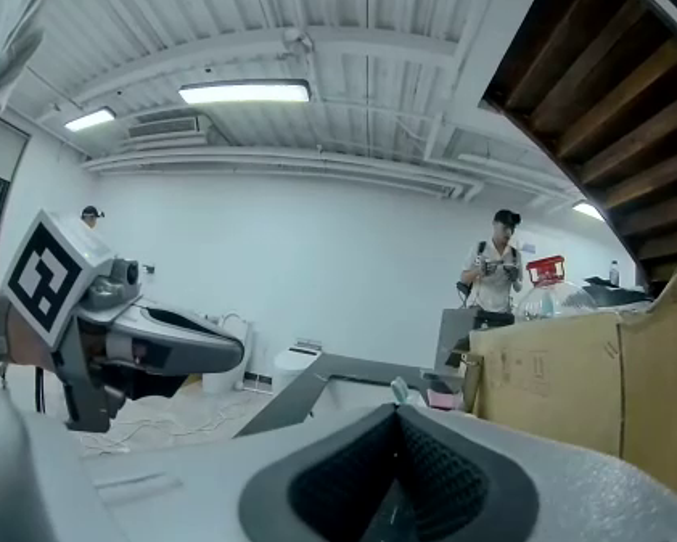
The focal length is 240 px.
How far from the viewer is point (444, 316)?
1.27 m

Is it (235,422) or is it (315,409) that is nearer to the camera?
(315,409)

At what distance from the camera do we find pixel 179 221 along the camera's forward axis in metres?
3.06

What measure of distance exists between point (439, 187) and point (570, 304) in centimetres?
242.7

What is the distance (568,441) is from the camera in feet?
0.57

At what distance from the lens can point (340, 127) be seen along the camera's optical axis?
2.39 metres

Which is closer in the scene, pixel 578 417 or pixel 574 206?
pixel 578 417

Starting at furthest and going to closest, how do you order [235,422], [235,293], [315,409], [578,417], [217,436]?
1. [235,293]
2. [235,422]
3. [217,436]
4. [315,409]
5. [578,417]

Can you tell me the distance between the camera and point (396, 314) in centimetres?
250.9

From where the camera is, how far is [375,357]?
2487 millimetres

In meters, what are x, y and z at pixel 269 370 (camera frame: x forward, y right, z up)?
(2.653, -0.811, -1.105)

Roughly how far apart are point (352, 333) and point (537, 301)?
217.7 cm

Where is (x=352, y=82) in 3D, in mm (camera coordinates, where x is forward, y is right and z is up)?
(1775, 50, 1559)

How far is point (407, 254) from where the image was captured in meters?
2.57

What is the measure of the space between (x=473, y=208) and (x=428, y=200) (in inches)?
21.69

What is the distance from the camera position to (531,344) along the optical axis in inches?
11.43

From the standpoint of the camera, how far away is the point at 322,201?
2.80 m

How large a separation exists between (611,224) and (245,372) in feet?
12.29

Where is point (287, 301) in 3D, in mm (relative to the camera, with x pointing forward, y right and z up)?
(2711, -571, -331)

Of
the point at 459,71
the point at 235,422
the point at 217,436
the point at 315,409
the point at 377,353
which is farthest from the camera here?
the point at 377,353

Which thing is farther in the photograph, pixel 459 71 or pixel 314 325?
pixel 314 325

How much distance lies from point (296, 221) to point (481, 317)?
2.35 metres

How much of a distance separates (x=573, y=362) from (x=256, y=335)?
2867 millimetres
